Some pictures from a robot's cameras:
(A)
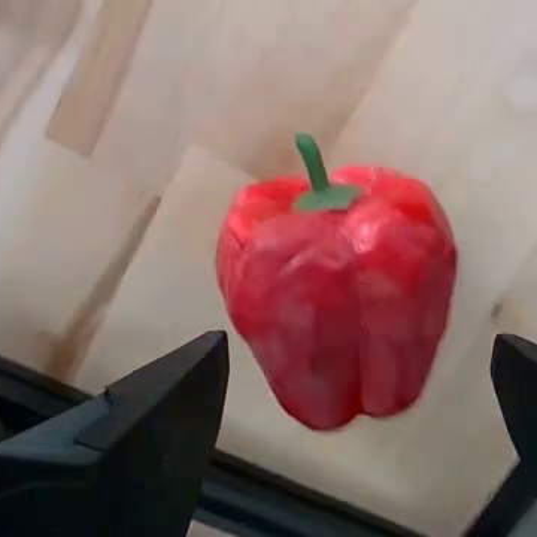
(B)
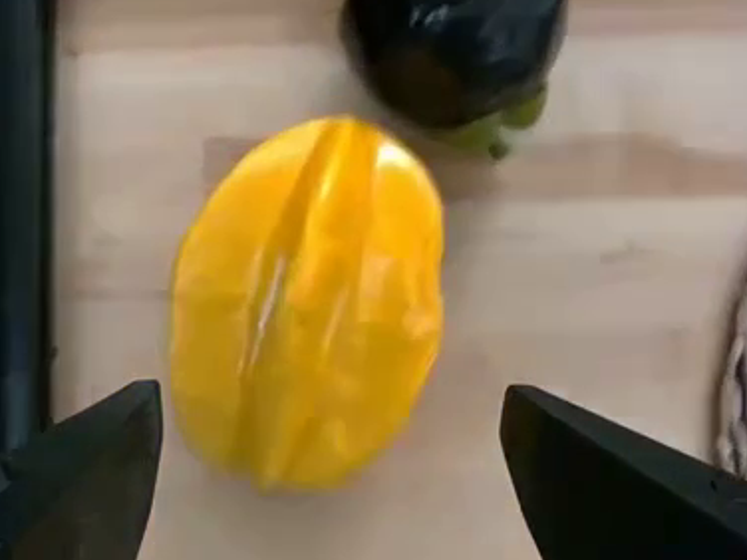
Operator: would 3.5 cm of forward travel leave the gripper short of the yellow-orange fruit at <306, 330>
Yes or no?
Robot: Yes.
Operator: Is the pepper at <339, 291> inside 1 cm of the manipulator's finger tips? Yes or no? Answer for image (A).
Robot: No.
